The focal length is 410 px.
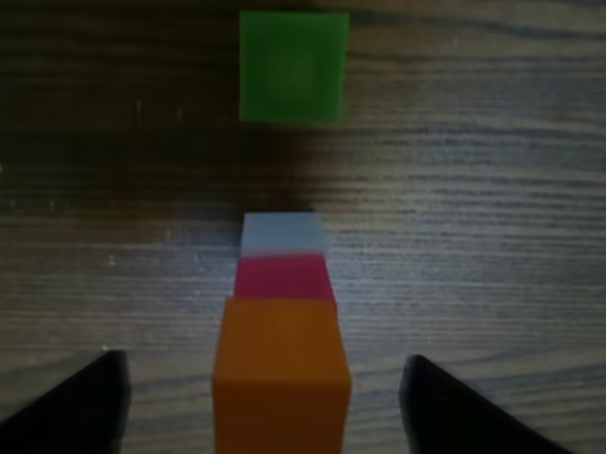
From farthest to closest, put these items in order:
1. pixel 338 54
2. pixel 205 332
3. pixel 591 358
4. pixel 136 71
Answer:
1. pixel 591 358
2. pixel 205 332
3. pixel 136 71
4. pixel 338 54

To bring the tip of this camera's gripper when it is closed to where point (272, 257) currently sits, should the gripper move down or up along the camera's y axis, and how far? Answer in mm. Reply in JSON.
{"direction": "up", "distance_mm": 27}

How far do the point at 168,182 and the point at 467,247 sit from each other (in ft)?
0.361

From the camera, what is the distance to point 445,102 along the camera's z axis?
0.134m

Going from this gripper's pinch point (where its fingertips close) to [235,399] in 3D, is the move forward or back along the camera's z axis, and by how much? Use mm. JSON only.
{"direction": "back", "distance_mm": 23}

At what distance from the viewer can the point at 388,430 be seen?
192mm

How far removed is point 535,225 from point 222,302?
11.8 cm

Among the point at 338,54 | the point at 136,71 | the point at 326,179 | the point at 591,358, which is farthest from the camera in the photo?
the point at 591,358

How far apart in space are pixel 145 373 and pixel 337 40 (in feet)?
0.485

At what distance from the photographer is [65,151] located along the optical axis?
0.419 feet

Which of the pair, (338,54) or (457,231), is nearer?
(338,54)

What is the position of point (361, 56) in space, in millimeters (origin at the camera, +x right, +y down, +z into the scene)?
(17, -52, 126)

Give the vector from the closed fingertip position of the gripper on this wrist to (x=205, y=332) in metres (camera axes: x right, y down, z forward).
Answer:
(-0.029, 0.006, 0.066)

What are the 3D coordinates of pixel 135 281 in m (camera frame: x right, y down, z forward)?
(-0.064, 0.021, 0.150)

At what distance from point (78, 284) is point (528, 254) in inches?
6.65

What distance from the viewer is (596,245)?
16.1 centimetres

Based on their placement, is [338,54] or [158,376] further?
[158,376]

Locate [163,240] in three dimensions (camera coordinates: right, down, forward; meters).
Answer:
(-0.051, 0.005, 0.144)

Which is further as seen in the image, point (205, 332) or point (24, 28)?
point (205, 332)

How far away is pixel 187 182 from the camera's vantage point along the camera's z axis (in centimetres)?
13.6

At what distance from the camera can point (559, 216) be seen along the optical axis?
154 millimetres

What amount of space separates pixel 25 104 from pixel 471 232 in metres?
0.157

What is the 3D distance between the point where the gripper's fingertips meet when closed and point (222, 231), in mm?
63

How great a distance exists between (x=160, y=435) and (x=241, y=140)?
14.2cm

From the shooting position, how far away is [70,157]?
0.421ft

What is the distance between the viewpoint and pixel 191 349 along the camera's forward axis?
16.4 cm

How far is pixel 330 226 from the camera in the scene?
0.484 ft
